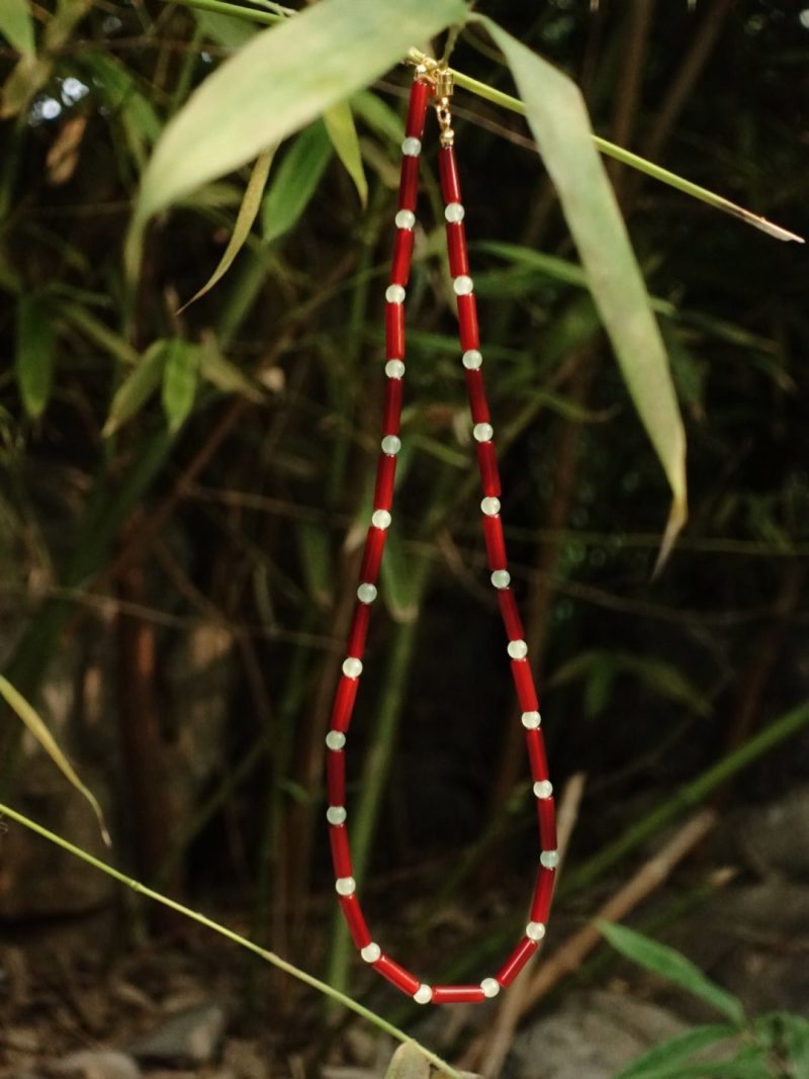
Tell me how far into the scene the beaded necklace at [495, 549] sits, measured from the camera. No need to be exact.
Answer: 19 inches
